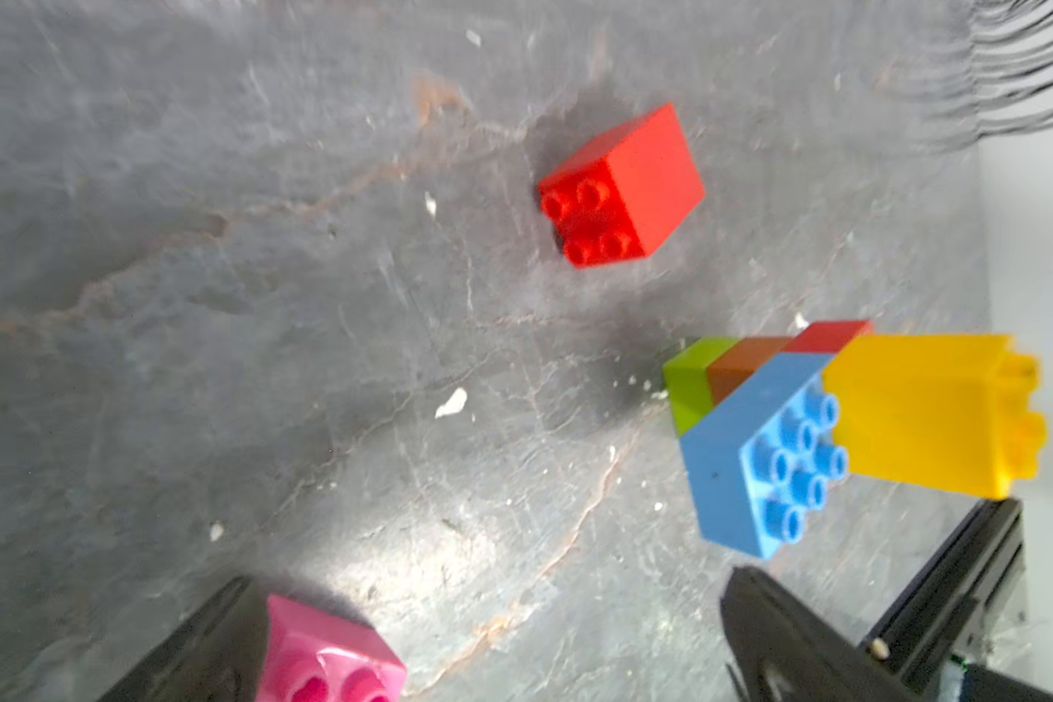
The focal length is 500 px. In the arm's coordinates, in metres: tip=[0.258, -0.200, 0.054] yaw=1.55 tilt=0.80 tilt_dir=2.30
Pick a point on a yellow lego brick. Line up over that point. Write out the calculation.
Yellow lego brick: pixel (939, 425)
Where the gripper would land: (382, 526)
Offset right in the picture ≈ 0.120 m
Offset up in the picture ≈ 0.023 m
Picture right, in the arm's axes = (cos(yaw), sin(yaw)) = (cos(1.55), sin(1.55)) = (0.021, 1.000)
Picture up, in the arm's axes = (-sin(yaw), cos(yaw)) = (-1.000, 0.021)
Move = offset right · picture right + offset up · picture up = 0.120 · (0.021, 1.000) + 0.023 · (-1.000, 0.021) = (-0.020, 0.120) m
Target = tip + move = (0.258, -0.200) + (-0.020, 0.120) = (0.238, -0.080) m
Distance to move = √((-0.020)² + 0.120²) = 0.122 m
Lined up already (within 0.02 m)? 0.122 ≥ 0.02, so no
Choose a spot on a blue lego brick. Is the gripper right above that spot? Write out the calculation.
Blue lego brick: pixel (765, 462)
Where the gripper would land: (382, 526)
Offset right in the picture ≈ 0.078 m
Offset up in the picture ≈ 0.016 m
Picture right, in the arm's axes = (cos(yaw), sin(yaw)) = (cos(1.55), sin(1.55)) = (0.021, 1.000)
Picture up, in the arm's axes = (-sin(yaw), cos(yaw)) = (-1.000, 0.021)
Move = offset right · picture right + offset up · picture up = 0.078 · (0.021, 1.000) + 0.016 · (-1.000, 0.021) = (-0.014, 0.078) m
Target = tip + move = (0.258, -0.200) + (-0.014, 0.078) = (0.244, -0.122) m
Distance to move = √((-0.014)² + 0.078²) = 0.079 m
Lined up (within 0.02 m)? 0.079 ≥ 0.02, so no
